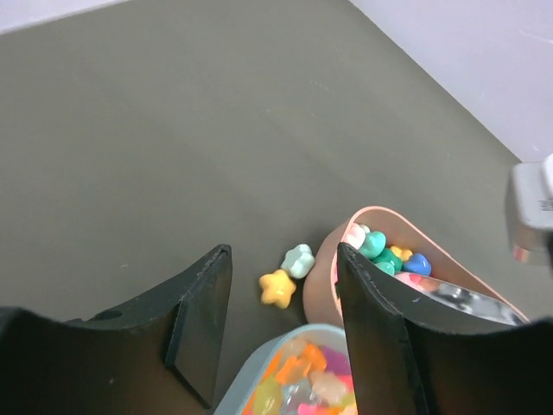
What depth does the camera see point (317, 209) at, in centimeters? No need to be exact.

~27 cm

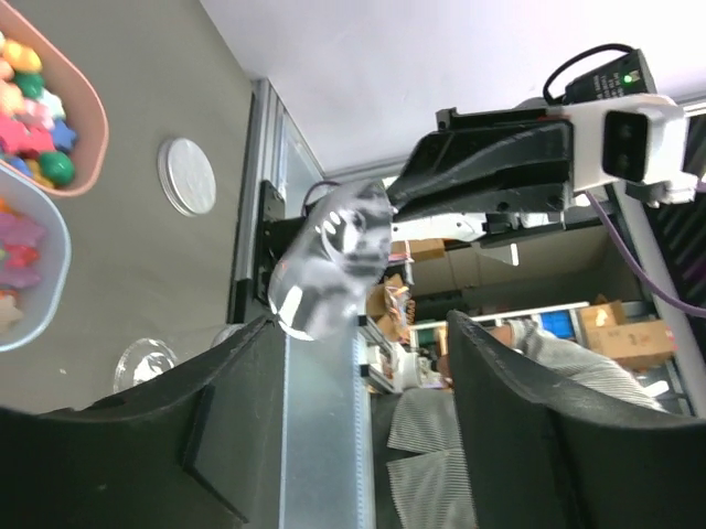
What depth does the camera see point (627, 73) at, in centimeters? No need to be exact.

~30 cm

